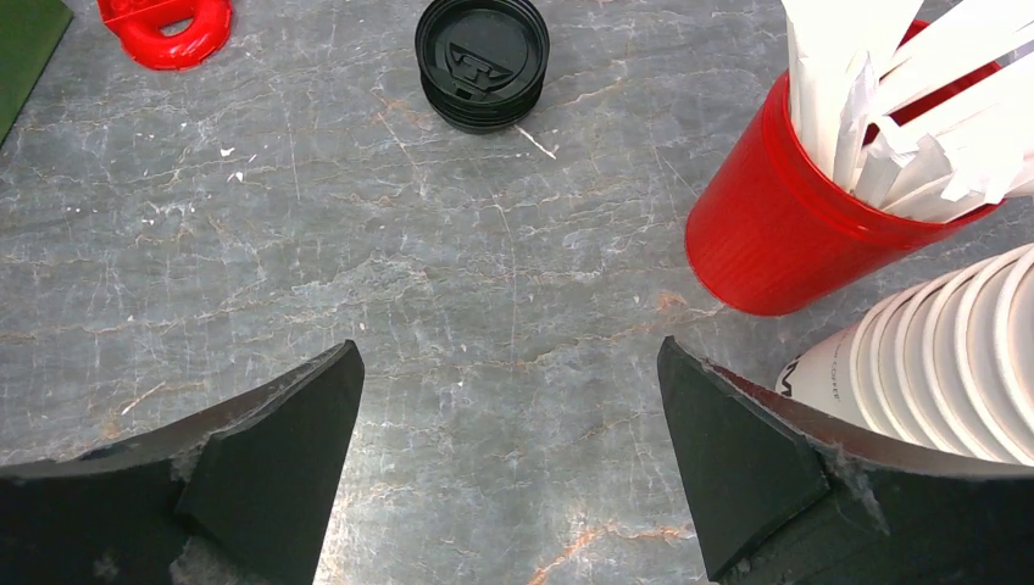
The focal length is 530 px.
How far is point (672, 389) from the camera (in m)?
0.140
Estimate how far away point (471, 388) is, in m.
0.352
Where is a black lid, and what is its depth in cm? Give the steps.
Pixel: (483, 37)
Edges: (420, 66), (545, 66)
Apparent size = 545 - 420 = 125 px
True size ≈ 8.8 cm
Distance = focal length * true size / apparent size = 530 * 8.8 / 125 = 37.3 cm
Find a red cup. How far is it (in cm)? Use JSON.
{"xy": [788, 238], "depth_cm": 26.0}
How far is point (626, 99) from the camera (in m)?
0.410
